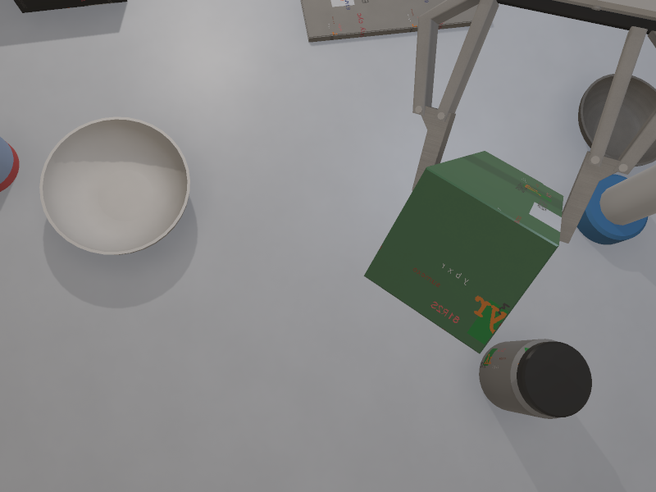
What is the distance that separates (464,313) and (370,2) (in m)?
0.546

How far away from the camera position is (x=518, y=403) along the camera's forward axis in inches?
20.76

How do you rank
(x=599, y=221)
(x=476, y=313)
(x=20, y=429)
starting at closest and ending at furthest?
(x=476, y=313) → (x=20, y=429) → (x=599, y=221)

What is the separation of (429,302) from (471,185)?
0.063m

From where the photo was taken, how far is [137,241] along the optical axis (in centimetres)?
58.0

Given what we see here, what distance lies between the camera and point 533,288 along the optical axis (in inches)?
25.24

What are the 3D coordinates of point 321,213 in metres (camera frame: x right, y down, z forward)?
(-0.008, -0.038, 0.629)

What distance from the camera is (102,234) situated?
0.583 meters

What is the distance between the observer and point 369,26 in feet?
2.220

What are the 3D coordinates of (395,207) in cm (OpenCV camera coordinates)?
(8.1, -4.6, 64.1)

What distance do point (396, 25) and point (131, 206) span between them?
39.7 centimetres

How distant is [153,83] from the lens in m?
0.637

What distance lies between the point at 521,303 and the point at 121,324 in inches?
17.96

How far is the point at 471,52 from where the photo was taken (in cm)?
32.0

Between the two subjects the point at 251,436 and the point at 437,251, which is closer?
the point at 437,251

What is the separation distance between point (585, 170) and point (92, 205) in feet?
1.642

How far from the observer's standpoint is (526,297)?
2.093 ft

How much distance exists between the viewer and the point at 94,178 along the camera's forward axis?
601 millimetres

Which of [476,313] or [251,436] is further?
[251,436]

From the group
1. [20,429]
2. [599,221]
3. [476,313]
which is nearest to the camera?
[476,313]

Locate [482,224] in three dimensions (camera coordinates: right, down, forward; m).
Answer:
(0.072, -0.010, 0.250)

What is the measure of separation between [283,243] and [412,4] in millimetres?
356
